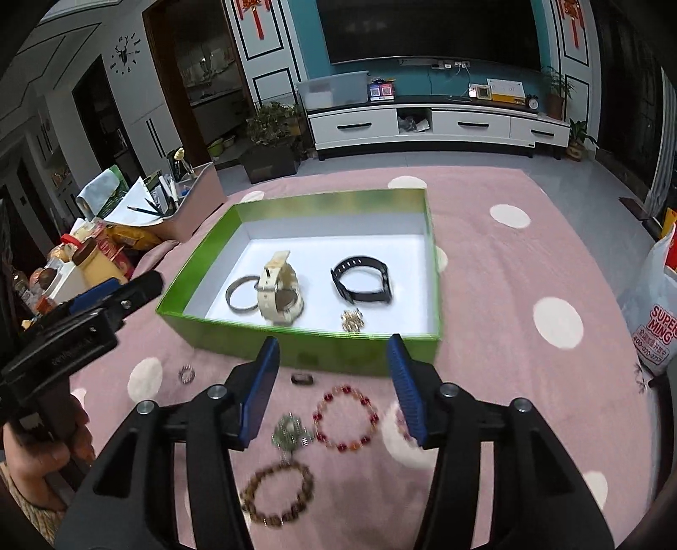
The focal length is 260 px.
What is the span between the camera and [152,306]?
0.350m

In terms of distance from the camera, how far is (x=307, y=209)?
1.139 feet

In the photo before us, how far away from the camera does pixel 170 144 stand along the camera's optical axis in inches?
81.57

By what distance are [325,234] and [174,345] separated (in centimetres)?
26.2

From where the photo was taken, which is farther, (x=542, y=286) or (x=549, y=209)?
(x=549, y=209)

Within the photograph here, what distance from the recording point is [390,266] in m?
0.309

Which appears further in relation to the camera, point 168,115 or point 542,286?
point 168,115

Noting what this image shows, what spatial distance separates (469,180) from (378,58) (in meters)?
1.654

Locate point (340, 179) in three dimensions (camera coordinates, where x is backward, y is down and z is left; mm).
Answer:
(-502, -194, -11)

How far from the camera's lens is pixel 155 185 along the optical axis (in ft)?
1.682

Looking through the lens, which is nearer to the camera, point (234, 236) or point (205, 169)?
point (234, 236)

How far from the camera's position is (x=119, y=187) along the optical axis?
50.8cm

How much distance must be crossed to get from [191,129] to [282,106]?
3.993ft

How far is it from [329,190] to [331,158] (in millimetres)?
1514

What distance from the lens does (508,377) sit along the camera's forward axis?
0.185m

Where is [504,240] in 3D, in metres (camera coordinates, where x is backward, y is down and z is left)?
(-0.302, -0.047, -0.235)

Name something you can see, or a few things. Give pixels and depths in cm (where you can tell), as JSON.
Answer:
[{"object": "green box", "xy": [296, 343], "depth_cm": 19.5}, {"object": "silver bangle", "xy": [241, 293]}, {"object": "white shopping bag", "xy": [660, 313]}, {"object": "brown bead bracelet", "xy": [277, 499]}, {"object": "cream watch", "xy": [279, 292]}, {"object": "black watch", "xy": [362, 279], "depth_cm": 30.3}]

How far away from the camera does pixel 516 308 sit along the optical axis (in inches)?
9.07
